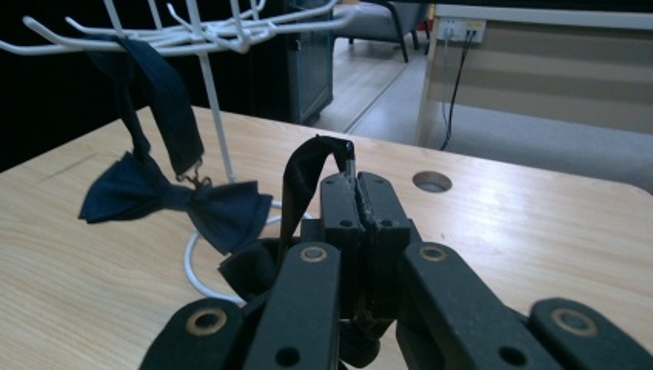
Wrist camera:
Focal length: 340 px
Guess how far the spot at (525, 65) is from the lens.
1.261 metres.
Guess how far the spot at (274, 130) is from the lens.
0.553 metres.
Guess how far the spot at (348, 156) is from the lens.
0.121 metres.
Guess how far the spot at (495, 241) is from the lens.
0.340 metres.
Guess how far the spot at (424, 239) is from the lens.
0.344 metres.
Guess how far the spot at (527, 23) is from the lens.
1.189 metres.
